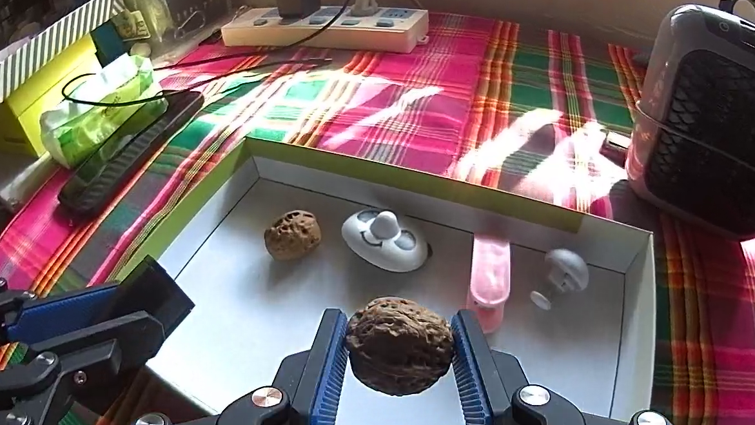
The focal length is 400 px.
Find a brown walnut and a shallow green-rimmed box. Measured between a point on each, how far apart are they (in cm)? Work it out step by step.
Brown walnut: at (293, 234), depth ≈ 19.4 cm
Shallow green-rimmed box: at (637, 344), depth ≈ 14.4 cm
Gap in the image plane ≈ 16.3 cm
Depth gap = 19.4 - 14.4 = 5.0 cm
Total distance = sqrt(gap in the image plane^2 + depth gap^2) = sqrt(16.3^2 + 5.0^2) = 17.0 cm
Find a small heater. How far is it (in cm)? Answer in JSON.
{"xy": [727, 118], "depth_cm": 15.0}
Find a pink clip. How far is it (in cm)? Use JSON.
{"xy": [490, 269], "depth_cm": 17.2}
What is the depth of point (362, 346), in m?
0.10
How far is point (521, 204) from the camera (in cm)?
18.8
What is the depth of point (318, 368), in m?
0.09
